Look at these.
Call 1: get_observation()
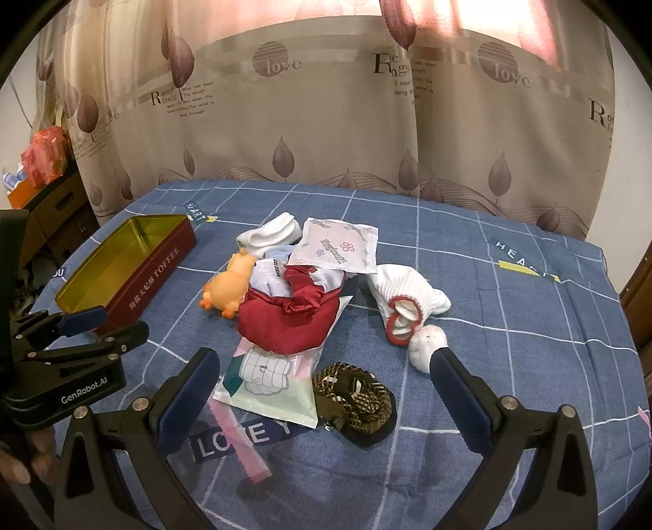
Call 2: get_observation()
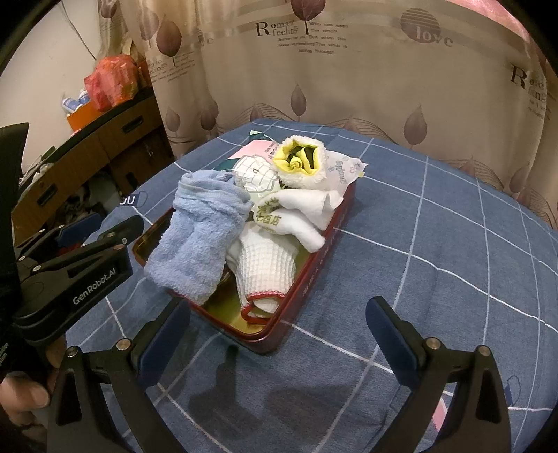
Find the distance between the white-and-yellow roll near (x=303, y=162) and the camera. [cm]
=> ~19.0cm
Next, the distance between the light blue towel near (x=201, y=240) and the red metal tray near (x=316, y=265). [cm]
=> ~9.6cm
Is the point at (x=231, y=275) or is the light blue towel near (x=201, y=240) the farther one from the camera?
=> The point at (x=231, y=275)
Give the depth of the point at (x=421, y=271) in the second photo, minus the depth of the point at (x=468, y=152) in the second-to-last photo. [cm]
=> -17.1cm
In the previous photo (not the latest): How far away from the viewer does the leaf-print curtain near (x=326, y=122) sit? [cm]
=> ~40.8cm
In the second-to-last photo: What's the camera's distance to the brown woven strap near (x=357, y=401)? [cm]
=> ~17.0cm
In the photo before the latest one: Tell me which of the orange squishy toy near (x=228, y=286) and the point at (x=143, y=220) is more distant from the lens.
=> The point at (x=143, y=220)
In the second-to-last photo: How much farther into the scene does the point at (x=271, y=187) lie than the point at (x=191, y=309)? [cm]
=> ~23.3cm
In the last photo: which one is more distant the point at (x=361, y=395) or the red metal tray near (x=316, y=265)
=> The red metal tray near (x=316, y=265)
